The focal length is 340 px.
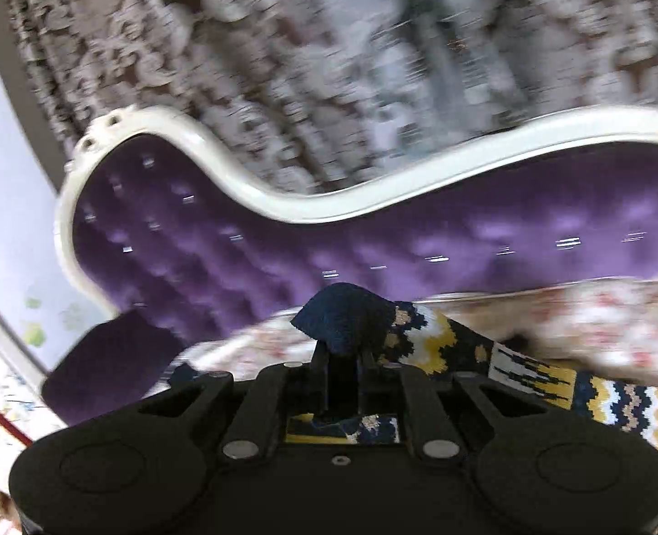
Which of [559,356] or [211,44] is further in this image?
[211,44]

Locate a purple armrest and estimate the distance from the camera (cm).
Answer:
(105, 370), 56.9 cm

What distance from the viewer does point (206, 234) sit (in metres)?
0.600

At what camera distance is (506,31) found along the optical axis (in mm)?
269

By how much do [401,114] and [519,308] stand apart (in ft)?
0.886

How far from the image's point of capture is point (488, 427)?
2.32 inches

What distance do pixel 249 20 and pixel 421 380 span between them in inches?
21.88

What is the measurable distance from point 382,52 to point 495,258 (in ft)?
0.912

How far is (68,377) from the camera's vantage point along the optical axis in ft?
1.720

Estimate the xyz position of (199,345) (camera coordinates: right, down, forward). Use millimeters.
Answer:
(-266, 159, 649)

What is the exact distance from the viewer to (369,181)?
472 mm

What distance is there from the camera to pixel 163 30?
37.6cm

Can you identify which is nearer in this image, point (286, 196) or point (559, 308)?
point (559, 308)

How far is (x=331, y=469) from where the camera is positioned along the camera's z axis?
53 mm

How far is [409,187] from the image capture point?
428 millimetres

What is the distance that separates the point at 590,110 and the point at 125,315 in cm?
87.1

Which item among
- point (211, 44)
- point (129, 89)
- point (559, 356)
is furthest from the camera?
point (129, 89)

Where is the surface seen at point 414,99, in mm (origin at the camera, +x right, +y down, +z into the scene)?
(96, -191, 343)
